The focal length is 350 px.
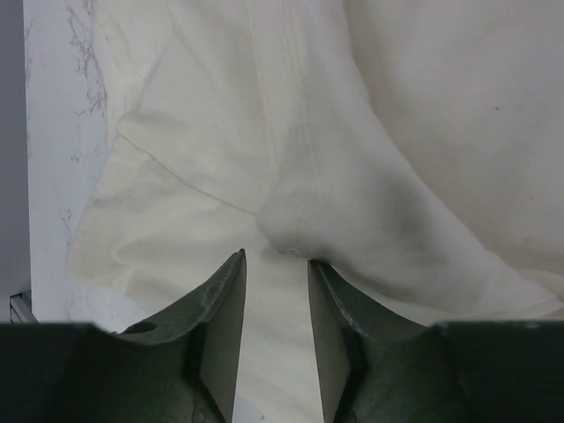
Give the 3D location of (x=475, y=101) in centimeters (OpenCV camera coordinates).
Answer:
(6.3, -3.6, 11.1)

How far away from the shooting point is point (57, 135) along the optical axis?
0.974ft

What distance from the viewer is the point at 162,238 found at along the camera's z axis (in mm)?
222

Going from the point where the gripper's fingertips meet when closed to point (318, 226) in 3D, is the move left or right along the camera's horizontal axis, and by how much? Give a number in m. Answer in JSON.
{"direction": "right", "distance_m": 0.018}

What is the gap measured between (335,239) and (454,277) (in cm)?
4.6

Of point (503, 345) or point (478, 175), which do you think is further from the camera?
point (478, 175)

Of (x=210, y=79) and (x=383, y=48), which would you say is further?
(x=210, y=79)

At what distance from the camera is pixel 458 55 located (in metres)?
0.111

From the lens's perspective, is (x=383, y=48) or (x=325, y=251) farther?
(x=325, y=251)

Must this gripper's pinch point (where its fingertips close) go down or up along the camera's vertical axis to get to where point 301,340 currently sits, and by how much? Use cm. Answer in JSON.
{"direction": "down", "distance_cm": 4.4}

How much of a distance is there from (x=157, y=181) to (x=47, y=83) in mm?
171

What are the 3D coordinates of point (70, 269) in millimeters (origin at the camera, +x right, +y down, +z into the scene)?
(-157, 43, 255)

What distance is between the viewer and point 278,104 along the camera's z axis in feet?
0.497

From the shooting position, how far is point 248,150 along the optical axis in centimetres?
16.7

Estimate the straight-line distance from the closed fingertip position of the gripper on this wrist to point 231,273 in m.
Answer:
0.036

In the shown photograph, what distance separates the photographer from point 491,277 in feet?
0.354

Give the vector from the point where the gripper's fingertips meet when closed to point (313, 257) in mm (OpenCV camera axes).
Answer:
(17, 0, 7)

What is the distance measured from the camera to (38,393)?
0.099ft

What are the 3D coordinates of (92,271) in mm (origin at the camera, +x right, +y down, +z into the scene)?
(-141, 44, 255)

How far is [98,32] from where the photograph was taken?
229mm

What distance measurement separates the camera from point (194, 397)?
6.3cm

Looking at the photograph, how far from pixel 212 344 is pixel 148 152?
6.45 inches

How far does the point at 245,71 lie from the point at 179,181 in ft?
0.251

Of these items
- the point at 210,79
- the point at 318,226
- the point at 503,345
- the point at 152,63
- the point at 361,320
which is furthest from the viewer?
the point at 152,63

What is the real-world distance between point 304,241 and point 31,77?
311 millimetres

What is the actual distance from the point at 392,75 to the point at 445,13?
0.079 ft

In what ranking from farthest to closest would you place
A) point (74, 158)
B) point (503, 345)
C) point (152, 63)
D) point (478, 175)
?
1. point (74, 158)
2. point (152, 63)
3. point (478, 175)
4. point (503, 345)
